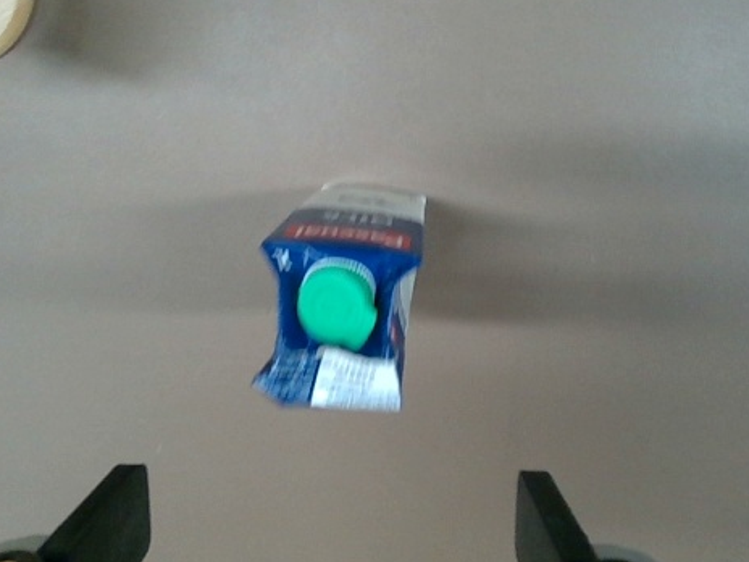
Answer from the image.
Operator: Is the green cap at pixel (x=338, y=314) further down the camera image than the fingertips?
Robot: No.
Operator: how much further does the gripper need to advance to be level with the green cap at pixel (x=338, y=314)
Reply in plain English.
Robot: The approach-axis offset between the TCP and the green cap at pixel (x=338, y=314) is 10.2 centimetres.
